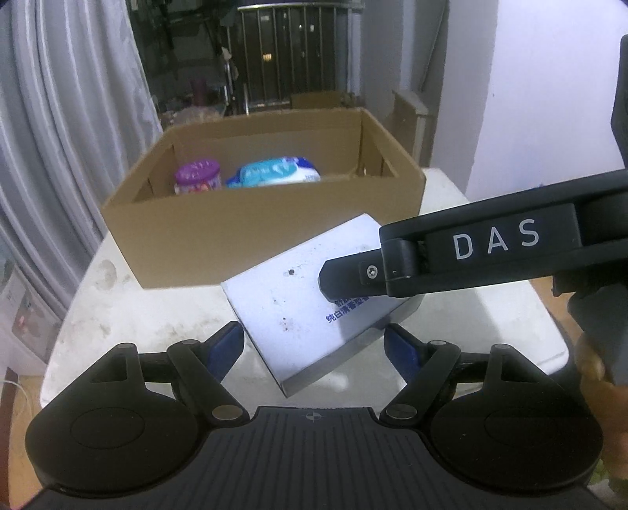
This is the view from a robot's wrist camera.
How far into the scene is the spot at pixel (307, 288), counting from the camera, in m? Roughly 0.137 m.
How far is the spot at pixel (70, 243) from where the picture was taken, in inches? Its depth is about 23.5 in.
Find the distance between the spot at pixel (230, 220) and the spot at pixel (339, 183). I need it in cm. Straight line: 8.9 cm.
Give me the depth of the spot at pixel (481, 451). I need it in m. It's about 0.042 m away.
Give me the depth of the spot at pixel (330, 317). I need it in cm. It's 12.8 cm away.
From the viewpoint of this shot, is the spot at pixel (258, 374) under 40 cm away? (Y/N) Y.
